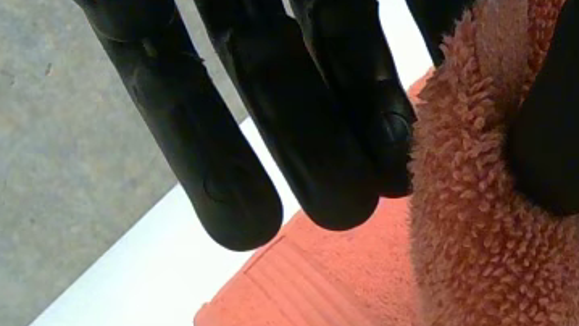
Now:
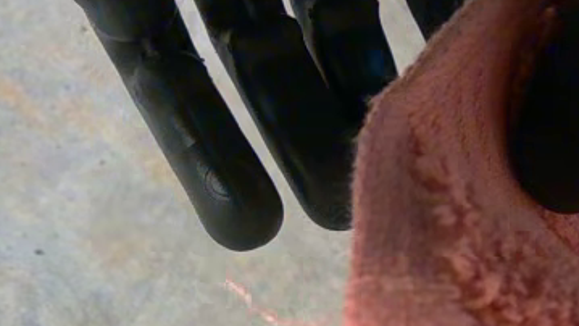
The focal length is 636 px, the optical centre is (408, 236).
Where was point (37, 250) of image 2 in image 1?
out of view
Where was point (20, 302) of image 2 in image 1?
out of view
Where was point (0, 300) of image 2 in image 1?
out of view
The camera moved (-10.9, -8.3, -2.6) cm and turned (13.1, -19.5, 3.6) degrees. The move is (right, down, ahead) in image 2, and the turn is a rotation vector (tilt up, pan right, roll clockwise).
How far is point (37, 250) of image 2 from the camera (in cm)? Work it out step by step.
Same point in image 1: out of view, so can't triangulate
Estimated depth ~ 62.6 cm
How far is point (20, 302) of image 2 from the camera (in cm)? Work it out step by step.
Same point in image 1: out of view, so can't triangulate
Estimated depth ~ 62.7 cm
